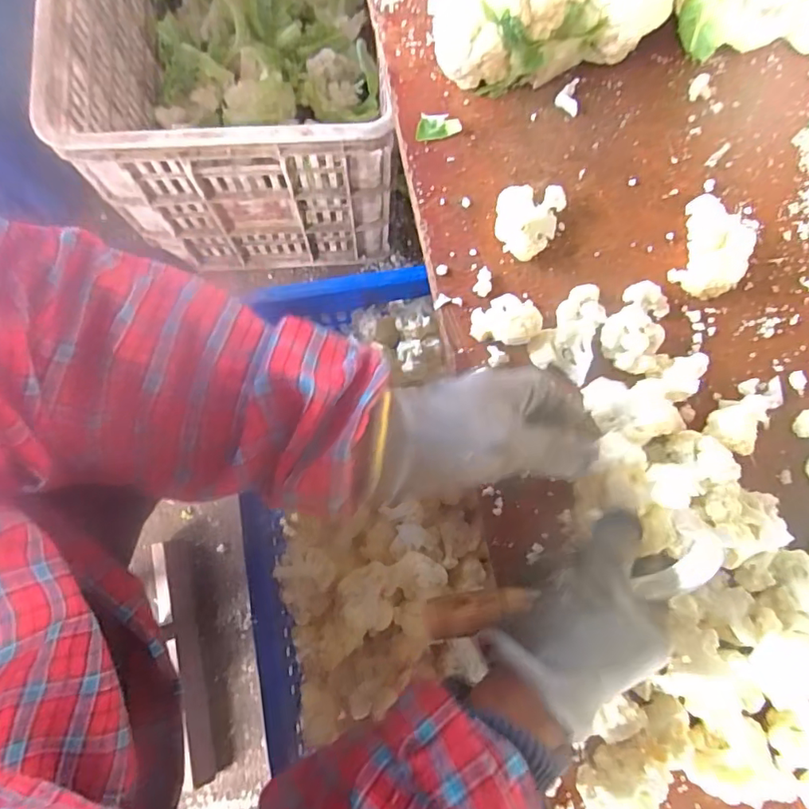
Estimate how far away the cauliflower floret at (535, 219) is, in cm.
42.1
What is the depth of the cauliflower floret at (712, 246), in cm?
41.4
